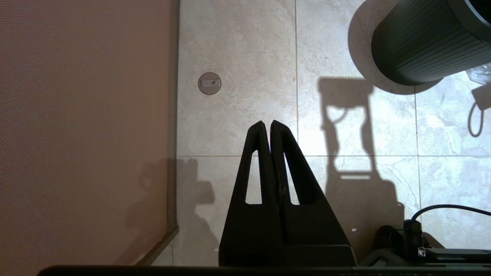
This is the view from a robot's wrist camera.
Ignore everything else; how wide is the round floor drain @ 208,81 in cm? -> 5.8 centimeters.
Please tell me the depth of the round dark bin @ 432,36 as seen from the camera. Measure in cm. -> 43.1 centimeters.
